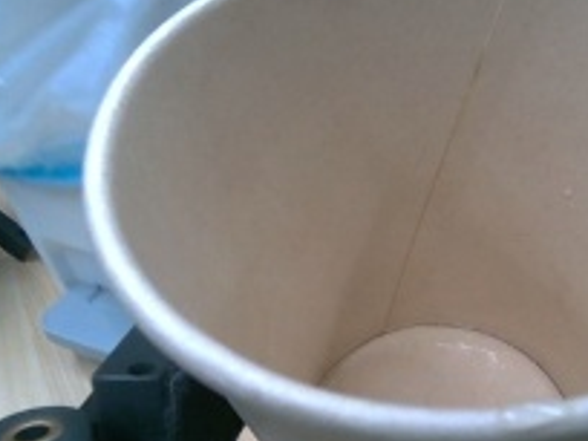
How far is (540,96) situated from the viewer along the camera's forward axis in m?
0.091

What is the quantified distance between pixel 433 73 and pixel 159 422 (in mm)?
63

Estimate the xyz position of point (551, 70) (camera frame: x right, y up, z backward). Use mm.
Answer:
(38, 22, -88)

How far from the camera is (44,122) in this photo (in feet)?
0.861

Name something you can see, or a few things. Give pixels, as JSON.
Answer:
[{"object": "cup", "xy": [462, 197]}]

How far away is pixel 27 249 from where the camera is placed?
1.486ft

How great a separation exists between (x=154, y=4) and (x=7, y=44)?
57 mm

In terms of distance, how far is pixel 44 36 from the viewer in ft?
0.782

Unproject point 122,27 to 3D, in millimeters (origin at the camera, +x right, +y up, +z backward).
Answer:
(-59, 67, -232)

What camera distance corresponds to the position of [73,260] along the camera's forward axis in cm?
36.6

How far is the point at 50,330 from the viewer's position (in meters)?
0.364

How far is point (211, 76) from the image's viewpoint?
8.2cm

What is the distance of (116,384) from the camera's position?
0.070 meters
